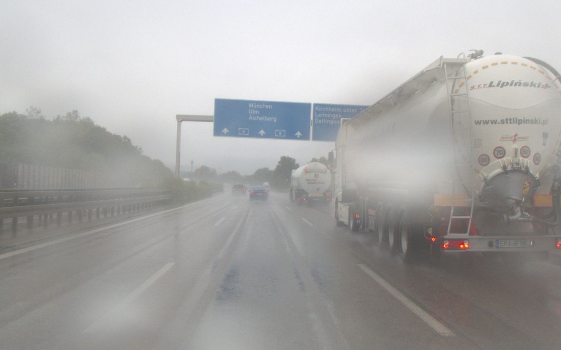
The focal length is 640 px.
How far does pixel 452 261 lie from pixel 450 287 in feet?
1.27

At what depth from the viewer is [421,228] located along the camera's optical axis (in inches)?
399

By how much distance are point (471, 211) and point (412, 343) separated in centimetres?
218

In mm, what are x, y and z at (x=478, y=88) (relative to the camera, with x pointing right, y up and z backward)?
(3042, 1265, -9837)

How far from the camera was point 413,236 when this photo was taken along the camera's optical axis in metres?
10.0

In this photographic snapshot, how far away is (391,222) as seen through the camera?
10.2 metres

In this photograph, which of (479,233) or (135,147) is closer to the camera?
(479,233)

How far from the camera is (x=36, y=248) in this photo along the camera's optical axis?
15116 millimetres

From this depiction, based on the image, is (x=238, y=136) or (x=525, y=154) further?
(x=238, y=136)

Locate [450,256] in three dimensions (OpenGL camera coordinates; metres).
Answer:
(2.65, -1.22, -9.93)

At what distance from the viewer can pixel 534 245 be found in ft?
31.9

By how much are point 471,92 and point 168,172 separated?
57039mm

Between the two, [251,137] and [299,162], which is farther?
[251,137]

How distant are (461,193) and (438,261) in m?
1.11

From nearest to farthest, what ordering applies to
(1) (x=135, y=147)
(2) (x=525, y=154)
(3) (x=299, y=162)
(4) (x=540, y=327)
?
(4) (x=540, y=327), (2) (x=525, y=154), (3) (x=299, y=162), (1) (x=135, y=147)

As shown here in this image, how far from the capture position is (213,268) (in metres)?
65.4

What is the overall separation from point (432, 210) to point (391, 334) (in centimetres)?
195

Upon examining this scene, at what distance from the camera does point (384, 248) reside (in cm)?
998

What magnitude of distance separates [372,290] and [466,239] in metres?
1.63

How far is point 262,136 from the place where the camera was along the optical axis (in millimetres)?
65817

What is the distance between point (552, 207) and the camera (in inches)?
397

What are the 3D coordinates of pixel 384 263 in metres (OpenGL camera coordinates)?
(1.63, -1.31, -9.95)

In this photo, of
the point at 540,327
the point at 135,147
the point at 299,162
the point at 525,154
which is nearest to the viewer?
the point at 540,327
